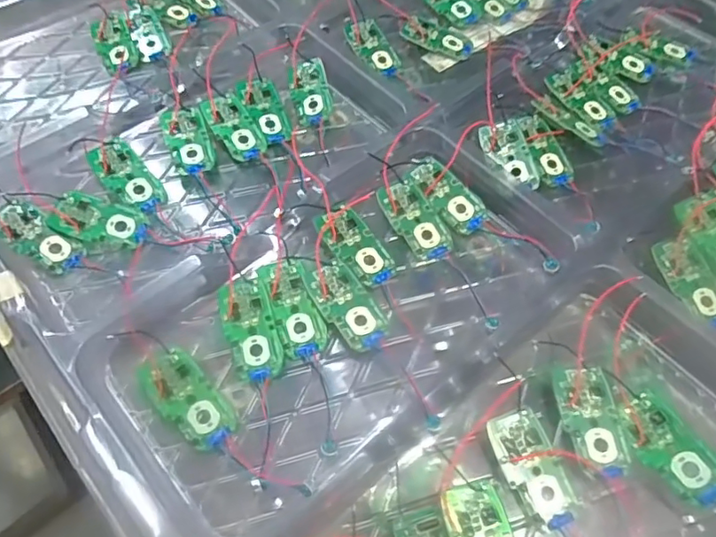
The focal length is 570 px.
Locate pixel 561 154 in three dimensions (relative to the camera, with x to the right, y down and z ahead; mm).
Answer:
(93, -52, 261)

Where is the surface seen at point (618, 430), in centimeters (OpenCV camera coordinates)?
(8.9, 5.5, 19.2)

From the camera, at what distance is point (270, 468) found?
0.616 ft

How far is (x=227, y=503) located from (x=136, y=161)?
14.8cm

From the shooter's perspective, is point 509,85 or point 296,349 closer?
point 296,349

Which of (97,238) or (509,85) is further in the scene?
(509,85)

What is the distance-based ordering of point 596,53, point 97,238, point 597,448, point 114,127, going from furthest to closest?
1. point 596,53
2. point 114,127
3. point 97,238
4. point 597,448

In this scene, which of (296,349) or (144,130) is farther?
(144,130)

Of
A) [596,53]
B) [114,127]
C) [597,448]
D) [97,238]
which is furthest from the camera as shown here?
[596,53]

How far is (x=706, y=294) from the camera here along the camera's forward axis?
0.222m

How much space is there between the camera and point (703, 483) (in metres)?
0.179

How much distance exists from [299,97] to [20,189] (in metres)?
0.129

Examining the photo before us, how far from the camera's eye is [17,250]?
0.223 m

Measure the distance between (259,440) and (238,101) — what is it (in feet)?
0.521

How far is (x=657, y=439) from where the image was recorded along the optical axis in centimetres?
18.8

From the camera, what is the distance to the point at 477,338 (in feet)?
0.726

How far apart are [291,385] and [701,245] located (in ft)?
0.570

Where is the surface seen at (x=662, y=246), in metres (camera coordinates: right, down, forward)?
(0.123, -0.009, 0.230)

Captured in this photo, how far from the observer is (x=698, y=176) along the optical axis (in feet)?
0.795

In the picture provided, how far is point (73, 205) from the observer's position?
233 mm

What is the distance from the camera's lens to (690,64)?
0.968 feet

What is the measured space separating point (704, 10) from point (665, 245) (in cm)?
16.9
